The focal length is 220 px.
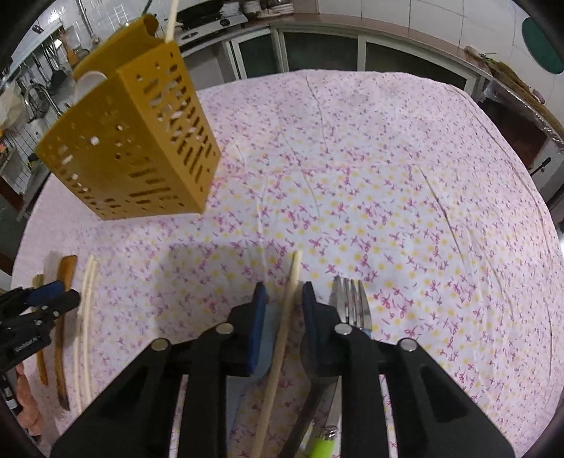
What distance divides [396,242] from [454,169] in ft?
0.372

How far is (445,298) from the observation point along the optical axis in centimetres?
11.0

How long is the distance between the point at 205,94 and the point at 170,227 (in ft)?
0.830

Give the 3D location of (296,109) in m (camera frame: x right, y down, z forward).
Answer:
(0.017, -0.141, 0.224)

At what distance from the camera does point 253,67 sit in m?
0.945

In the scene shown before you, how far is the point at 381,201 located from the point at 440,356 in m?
0.120

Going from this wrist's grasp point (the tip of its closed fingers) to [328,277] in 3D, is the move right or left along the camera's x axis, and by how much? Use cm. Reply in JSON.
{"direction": "right", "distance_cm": 2.7}

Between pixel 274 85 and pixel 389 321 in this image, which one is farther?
pixel 274 85

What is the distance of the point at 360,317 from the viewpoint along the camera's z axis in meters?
0.113

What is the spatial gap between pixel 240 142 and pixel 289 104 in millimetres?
84

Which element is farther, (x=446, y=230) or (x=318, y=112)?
(x=318, y=112)

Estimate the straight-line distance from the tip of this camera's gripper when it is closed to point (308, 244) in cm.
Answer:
3.5

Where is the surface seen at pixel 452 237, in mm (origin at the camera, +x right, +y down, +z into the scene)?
(129, 5, 128)

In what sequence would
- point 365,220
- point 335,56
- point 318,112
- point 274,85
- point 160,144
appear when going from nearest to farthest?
1. point 160,144
2. point 365,220
3. point 318,112
4. point 274,85
5. point 335,56

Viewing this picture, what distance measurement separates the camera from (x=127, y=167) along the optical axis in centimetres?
12.3

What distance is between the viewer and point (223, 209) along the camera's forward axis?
0.169 meters

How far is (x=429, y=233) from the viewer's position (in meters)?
0.133

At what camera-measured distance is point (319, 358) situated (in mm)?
66

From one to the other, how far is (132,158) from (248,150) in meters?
0.112

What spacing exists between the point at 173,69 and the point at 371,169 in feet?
0.580

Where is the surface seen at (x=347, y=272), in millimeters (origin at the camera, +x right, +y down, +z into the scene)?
(41, 26, 132)

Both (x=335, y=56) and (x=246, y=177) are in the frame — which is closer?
(x=246, y=177)

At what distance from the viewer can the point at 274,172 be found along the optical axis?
7.07 inches

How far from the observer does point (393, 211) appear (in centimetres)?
14.6

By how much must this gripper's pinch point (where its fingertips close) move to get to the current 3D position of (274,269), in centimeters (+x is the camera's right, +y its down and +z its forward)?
(-0.7, -1.2, 1.1)

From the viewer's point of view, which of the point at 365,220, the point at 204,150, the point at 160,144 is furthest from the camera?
the point at 204,150

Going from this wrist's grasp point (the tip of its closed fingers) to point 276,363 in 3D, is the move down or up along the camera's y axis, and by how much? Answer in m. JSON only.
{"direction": "down", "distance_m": 0.040}
